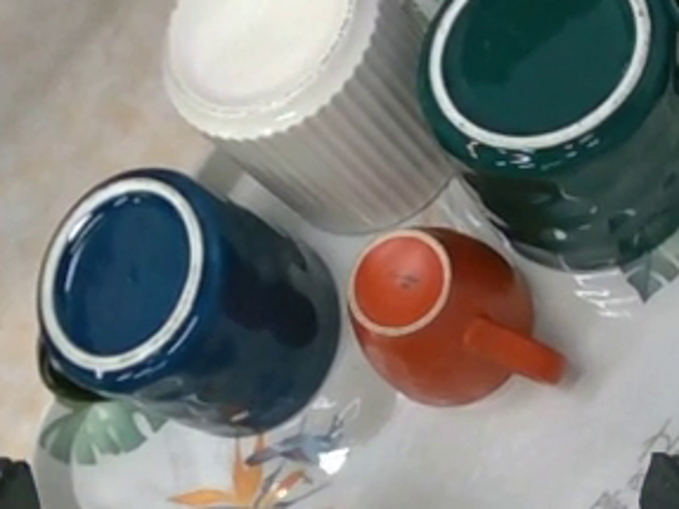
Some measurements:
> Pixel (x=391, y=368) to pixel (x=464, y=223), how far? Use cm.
7.4
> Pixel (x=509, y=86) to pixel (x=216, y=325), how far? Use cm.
12.5
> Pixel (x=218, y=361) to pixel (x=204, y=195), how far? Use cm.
5.8
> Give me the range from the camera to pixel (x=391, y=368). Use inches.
14.1
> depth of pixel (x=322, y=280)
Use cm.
41.0
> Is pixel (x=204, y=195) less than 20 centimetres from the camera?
no
